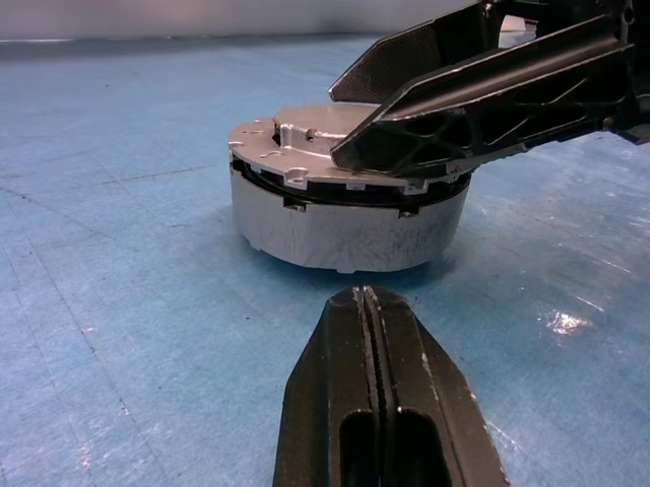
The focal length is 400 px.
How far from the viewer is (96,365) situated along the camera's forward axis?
4.25 inches

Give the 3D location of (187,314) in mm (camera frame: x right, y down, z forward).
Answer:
(-44, 21, 128)

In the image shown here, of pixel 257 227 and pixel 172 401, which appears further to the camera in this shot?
pixel 257 227

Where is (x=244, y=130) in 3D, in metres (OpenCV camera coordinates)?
(-0.032, -0.046, 0.155)

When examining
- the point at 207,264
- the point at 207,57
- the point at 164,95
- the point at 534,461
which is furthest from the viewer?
the point at 207,57

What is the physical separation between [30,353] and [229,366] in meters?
0.06

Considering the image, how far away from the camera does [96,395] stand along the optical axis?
101 mm

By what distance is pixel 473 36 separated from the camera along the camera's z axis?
0.16m

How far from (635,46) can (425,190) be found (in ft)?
0.20

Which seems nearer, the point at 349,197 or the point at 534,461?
the point at 534,461

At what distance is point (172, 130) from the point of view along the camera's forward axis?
0.26 metres

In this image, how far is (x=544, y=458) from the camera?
0.10 m

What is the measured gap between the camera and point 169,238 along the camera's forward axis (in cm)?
16.2

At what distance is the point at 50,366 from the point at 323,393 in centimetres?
8.6

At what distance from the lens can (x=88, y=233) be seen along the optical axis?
0.16 metres

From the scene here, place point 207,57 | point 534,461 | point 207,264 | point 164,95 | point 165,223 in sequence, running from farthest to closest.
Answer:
point 207,57
point 164,95
point 165,223
point 207,264
point 534,461

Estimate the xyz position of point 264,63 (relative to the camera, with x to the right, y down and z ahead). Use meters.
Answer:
(-0.073, -0.224, 0.476)

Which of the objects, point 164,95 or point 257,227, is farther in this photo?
point 164,95

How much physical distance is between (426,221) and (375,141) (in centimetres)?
3.6

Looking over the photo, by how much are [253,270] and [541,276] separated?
0.385 feet

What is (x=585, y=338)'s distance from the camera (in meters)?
0.14

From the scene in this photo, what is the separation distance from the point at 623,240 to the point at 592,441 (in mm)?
131

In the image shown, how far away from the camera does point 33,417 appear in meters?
0.10
